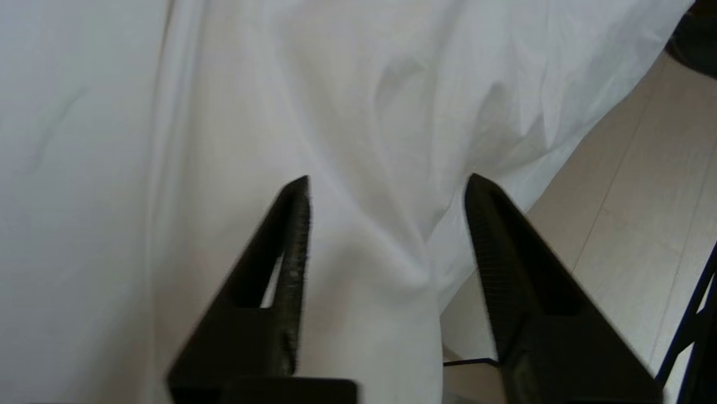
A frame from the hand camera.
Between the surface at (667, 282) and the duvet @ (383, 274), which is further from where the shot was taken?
the surface at (667, 282)
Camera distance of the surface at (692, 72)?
around 121.5cm
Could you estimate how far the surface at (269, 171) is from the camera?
around 18.2cm
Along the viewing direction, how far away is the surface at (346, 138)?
around 20.6cm
